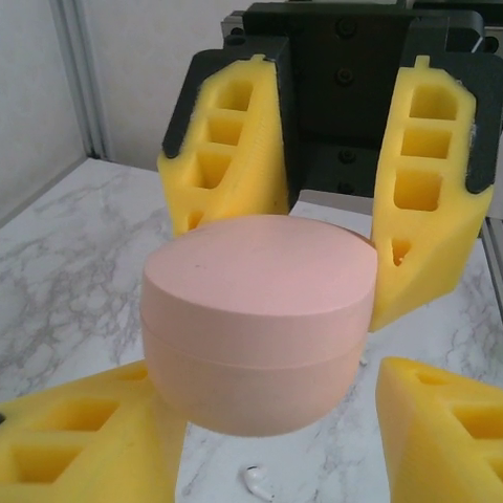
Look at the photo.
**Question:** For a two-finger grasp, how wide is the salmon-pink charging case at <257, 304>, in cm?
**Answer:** Probably around 3.8 cm.

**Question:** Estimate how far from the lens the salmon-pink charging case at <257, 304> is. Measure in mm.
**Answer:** Roughly 59 mm.

